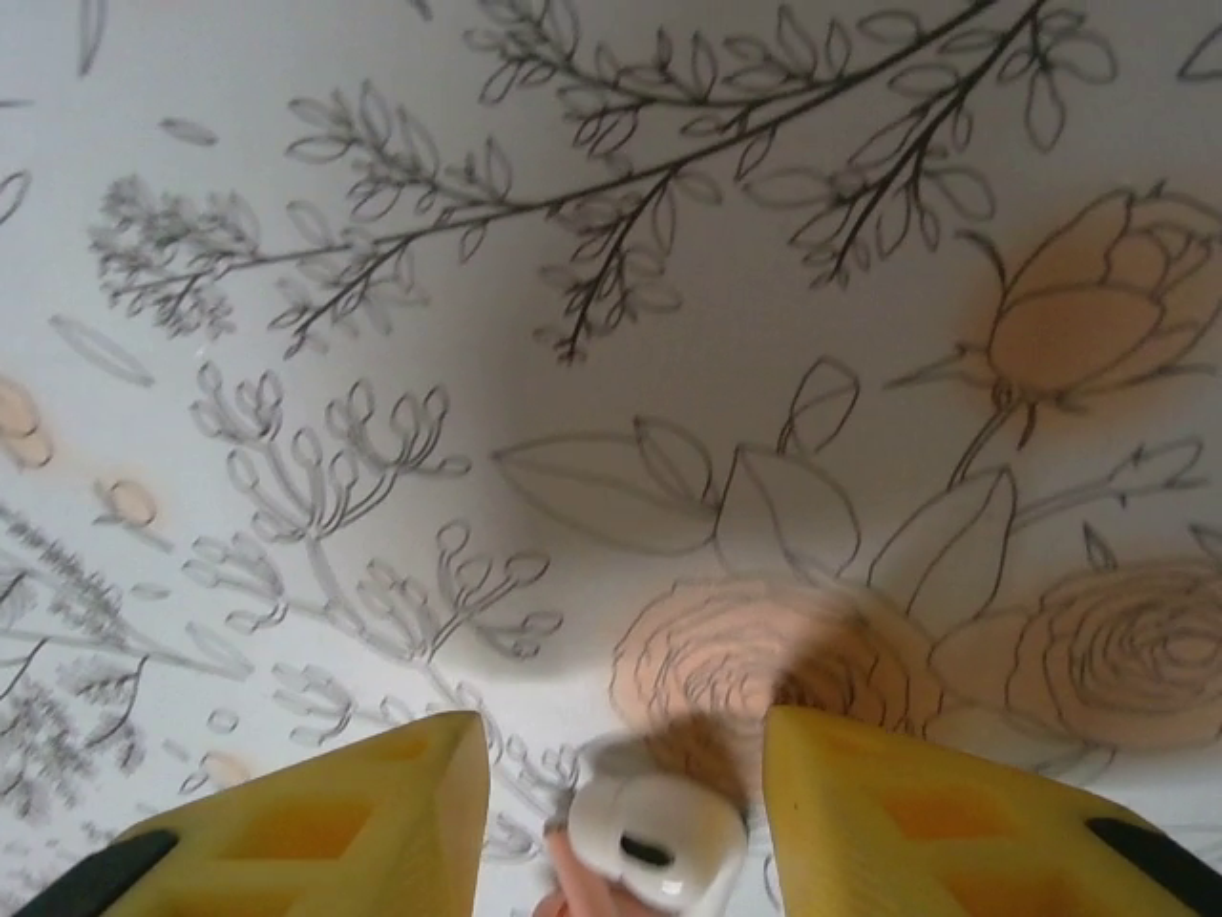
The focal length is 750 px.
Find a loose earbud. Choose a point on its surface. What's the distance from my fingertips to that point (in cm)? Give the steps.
Where the fingertips would meet: pixel (626, 742), depth ≈ 9.3 cm
Loose earbud: pixel (659, 831), depth ≈ 9.7 cm
Ahead = object depth - fingertip depth = 9.7 - 9.3 = 0.4 cm
Right of the fingertips ≈ 0.4 cm
Down from the fingertips ≈ 1.3 cm
Straight-line distance = √(ahead² + right² + down²) = √(0.4² + 0.4² + 1.3²) = 1.4 cm
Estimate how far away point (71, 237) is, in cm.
8.5
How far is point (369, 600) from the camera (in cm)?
10.1
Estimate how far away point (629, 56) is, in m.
0.063
